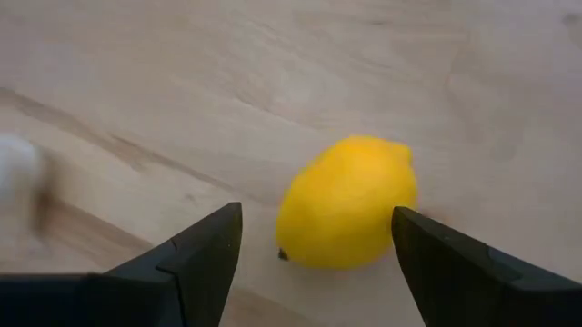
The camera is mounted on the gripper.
L/R offset to the yellow fruit: 0.9 centimetres to the right
the yellow fruit height off gripper centerline, wrist view: 0.6 centimetres up
